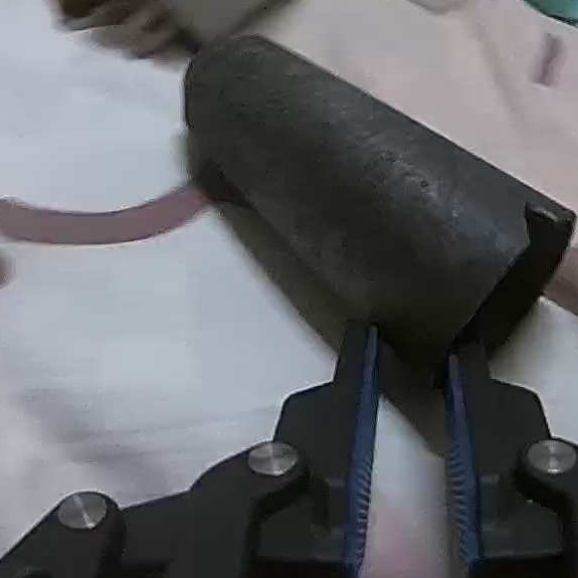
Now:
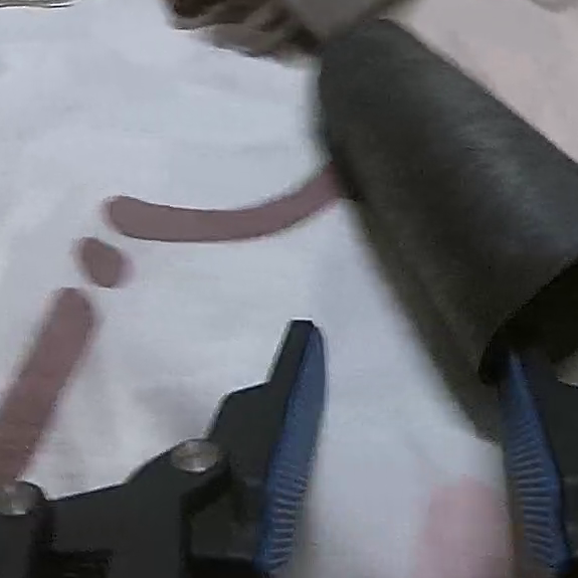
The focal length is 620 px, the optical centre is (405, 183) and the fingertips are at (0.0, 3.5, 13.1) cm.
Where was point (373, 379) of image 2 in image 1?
[262, 379]
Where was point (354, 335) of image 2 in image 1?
[238, 335]
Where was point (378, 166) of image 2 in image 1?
[266, 170]
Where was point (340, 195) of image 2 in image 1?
[215, 199]
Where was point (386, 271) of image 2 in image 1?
[269, 273]
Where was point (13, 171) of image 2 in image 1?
out of view
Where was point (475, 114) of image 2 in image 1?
[377, 119]
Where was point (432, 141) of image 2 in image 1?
[338, 147]
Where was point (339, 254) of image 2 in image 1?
[216, 257]
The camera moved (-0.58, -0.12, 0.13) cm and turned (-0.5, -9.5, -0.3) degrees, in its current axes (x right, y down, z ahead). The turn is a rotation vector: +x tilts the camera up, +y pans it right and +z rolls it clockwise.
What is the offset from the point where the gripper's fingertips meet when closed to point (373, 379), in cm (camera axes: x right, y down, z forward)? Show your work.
Same point in image 1: (262, 379)
Lens distortion: too large to triangulate
Depth by eye ≈ 12.5 cm
Right of the camera ≈ -0.7 cm
Down from the camera ≈ 4.1 cm
From the fingertips = (right, down, depth) - fingertips = (-0.7, 4.1, 12.5) - (0.0, 3.5, 13.1) = (-0.7, 0.6, -0.6) cm
Between the fingers? yes
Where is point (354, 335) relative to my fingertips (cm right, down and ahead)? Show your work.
Same point in image 1: (238, 335)
Lens distortion: too large to triangulate
Depth by eye ≈ 13.2 cm
Right of the camera = (x - centre x) * depth / focal length = (354 - 405) * 13.2 / 620 = -1.1 cm
Down from the camera = (y - centre y) * depth / focal length = (335 - 183) * 13.2 / 620 = 3.2 cm
From the fingertips = (right, down, depth) - fingertips = (-1.1, 3.2, 13.2) - (0.0, 3.5, 13.1) = (-1.1, -0.3, 0.1) cm
Between the fingers? yes
